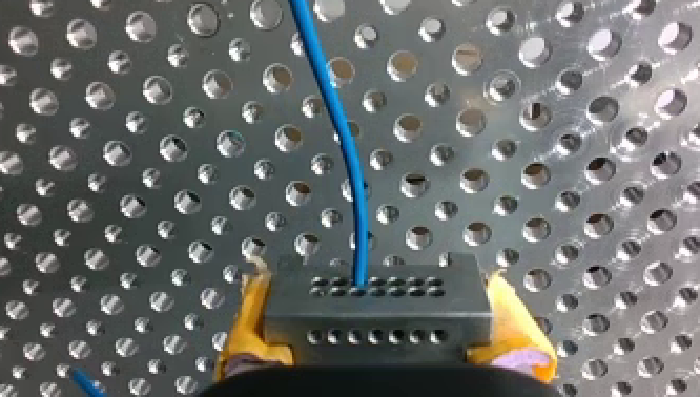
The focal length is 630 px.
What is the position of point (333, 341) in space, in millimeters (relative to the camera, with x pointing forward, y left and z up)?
(116, 3, -26)

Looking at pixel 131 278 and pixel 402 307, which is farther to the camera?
pixel 131 278

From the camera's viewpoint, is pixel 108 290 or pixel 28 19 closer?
pixel 28 19

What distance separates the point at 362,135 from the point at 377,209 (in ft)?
0.088

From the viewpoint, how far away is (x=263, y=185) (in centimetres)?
22.0

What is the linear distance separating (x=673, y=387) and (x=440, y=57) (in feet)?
0.512

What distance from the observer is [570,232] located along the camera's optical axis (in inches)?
8.45

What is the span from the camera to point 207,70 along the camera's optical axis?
0.673 feet

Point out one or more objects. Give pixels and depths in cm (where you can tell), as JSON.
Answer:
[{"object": "thin blue cable", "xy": [339, 122]}, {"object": "dark grey connector", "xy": [377, 307], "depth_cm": 11.6}]

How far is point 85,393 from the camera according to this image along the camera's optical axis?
26.6cm

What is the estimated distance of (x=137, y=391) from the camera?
26.5 centimetres

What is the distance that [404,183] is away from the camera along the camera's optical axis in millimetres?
217

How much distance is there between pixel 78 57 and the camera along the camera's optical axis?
208mm

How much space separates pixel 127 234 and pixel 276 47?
90 millimetres

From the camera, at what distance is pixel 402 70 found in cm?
19.9

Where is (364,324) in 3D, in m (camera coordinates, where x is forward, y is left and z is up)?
(0.114, -0.003, -0.023)

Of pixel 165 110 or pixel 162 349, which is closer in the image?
pixel 165 110

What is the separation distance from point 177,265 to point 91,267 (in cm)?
3.3
